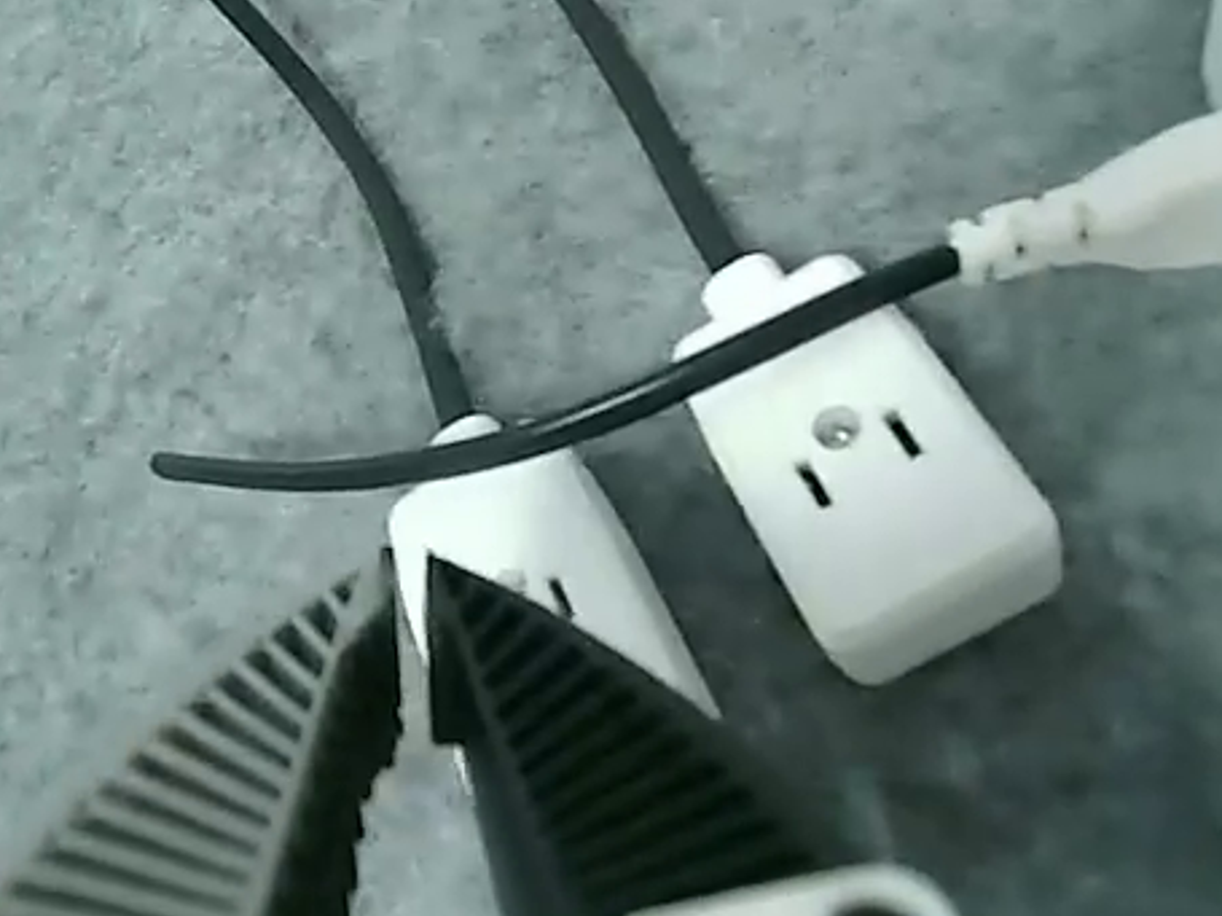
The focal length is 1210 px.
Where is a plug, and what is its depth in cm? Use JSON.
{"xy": [901, 525], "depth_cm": 14.2}
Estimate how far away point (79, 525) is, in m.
0.219
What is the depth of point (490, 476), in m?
0.167
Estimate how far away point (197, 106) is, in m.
0.246
